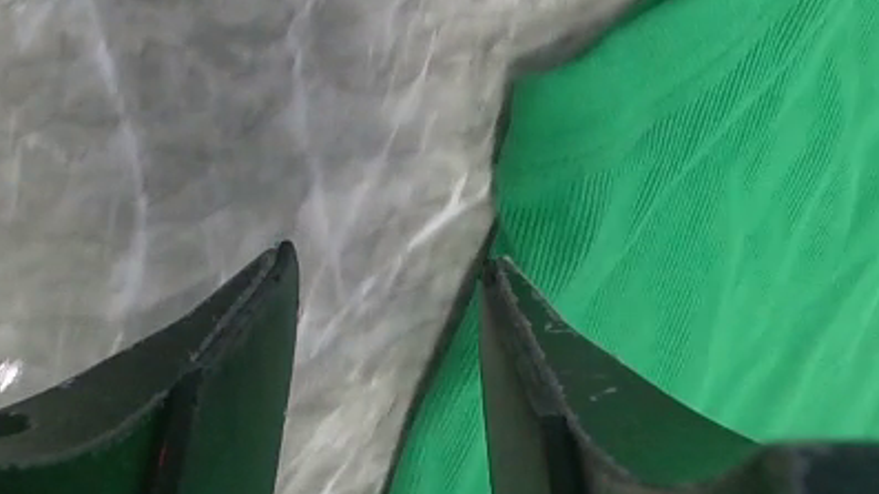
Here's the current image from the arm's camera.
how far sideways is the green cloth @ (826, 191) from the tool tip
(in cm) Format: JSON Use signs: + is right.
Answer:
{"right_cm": 12.3}
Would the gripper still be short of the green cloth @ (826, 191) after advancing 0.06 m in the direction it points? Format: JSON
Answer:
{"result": true}
